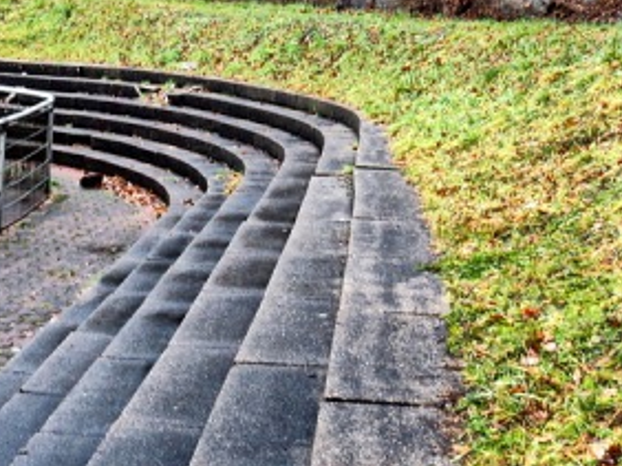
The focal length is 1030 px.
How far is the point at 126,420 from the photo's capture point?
12.0ft

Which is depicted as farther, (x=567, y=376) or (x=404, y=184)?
(x=404, y=184)

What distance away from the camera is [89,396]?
14.2ft

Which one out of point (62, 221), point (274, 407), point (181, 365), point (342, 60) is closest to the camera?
point (274, 407)

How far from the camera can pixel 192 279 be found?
6138 millimetres

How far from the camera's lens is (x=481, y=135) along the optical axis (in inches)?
286

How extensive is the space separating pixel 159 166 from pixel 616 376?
8.48 m

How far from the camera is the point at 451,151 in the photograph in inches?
285

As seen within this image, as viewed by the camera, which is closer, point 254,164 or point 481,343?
point 481,343

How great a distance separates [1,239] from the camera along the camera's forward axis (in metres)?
8.72

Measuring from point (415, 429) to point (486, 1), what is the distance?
12.8 m

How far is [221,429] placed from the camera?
3.29 meters

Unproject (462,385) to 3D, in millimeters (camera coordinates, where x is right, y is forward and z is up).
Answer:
(490, 3440, -499)

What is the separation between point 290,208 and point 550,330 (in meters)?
3.73

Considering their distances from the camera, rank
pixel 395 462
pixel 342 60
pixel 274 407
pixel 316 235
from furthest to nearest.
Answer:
pixel 342 60 > pixel 316 235 > pixel 274 407 > pixel 395 462

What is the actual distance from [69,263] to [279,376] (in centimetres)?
465

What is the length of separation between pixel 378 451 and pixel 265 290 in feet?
6.99

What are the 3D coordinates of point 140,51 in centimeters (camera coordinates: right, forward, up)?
(-250, 1498, 264)

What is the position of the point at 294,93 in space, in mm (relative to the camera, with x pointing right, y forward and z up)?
(-195, 11624, 1550)

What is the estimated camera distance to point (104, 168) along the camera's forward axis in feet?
37.9

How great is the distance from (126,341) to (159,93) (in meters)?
8.30

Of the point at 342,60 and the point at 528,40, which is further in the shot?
the point at 342,60

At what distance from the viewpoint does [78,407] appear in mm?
4195
